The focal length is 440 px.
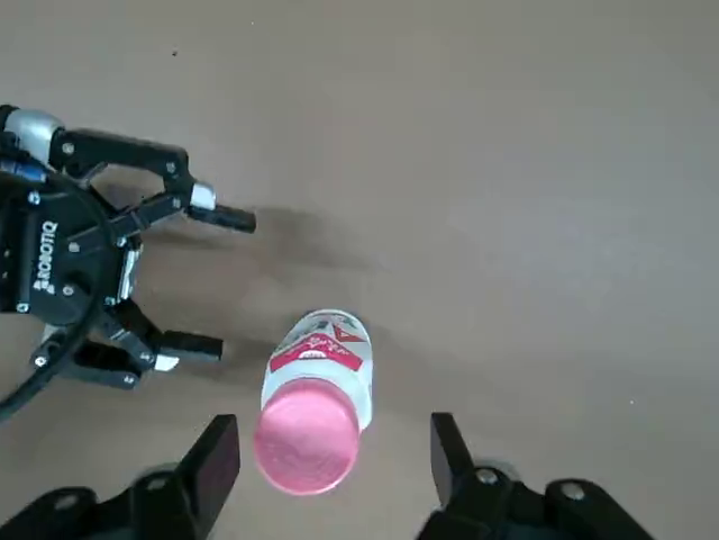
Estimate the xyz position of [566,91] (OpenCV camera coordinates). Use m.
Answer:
(0.173, -0.152, 0.364)

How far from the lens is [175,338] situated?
23.2 cm

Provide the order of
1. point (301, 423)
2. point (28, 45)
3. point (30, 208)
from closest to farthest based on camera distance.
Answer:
point (301, 423), point (30, 208), point (28, 45)

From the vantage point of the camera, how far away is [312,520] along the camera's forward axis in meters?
0.359

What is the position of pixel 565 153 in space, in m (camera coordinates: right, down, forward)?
(0.172, -0.100, 0.364)

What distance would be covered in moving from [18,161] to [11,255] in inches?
1.65

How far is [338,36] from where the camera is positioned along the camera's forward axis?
0.359 meters

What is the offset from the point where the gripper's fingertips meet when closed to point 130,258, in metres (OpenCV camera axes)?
(-0.106, -0.061, 0.059)

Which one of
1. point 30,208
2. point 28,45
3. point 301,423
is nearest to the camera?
point 301,423

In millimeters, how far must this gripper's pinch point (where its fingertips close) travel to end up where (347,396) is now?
11

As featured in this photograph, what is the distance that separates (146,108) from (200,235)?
114 millimetres

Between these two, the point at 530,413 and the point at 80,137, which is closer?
the point at 80,137

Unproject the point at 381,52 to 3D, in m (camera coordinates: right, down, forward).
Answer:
(0.017, -0.183, 0.360)

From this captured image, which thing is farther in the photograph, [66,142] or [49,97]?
[49,97]

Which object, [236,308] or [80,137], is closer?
[80,137]

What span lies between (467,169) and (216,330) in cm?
24.7

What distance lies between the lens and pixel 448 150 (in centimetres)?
36.2

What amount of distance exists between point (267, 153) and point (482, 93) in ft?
0.609

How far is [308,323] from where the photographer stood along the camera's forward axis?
1.024ft

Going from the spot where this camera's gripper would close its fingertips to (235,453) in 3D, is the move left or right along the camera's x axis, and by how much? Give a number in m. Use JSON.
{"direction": "left", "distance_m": 0.033}

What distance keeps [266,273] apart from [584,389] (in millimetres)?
284

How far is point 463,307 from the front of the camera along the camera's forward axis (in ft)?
1.189

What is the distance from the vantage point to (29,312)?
7.97 inches

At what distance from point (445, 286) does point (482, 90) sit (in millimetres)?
167

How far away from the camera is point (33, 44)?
0.354m

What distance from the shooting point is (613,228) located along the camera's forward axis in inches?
14.37

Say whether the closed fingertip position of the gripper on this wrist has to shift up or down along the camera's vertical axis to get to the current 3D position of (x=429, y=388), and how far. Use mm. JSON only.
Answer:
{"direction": "down", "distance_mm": 42}
